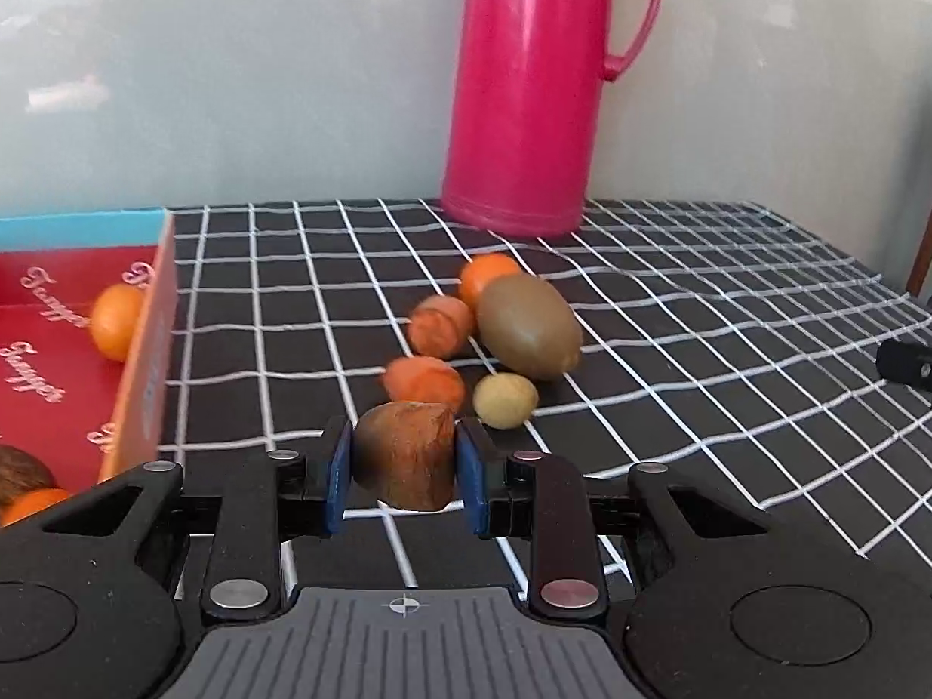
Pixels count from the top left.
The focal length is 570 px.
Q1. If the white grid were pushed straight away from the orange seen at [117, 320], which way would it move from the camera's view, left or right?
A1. right

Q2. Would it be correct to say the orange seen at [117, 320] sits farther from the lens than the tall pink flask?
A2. no

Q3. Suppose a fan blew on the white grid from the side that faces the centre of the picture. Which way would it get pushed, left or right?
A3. right

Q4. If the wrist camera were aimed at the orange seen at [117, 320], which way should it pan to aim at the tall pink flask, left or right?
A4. right

